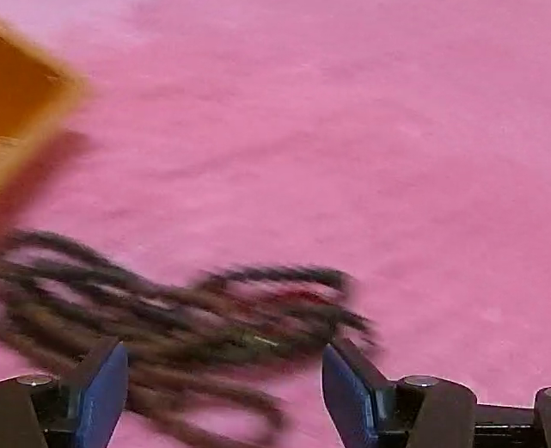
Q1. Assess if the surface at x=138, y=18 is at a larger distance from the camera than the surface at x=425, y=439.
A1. Yes.

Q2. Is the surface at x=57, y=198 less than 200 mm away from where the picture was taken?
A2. No.

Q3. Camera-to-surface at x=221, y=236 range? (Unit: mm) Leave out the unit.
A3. 312

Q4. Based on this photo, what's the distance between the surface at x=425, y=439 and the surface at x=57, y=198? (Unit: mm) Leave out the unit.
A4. 284

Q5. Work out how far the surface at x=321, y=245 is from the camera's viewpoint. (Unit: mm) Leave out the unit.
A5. 312

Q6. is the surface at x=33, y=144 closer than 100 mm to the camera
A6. No.

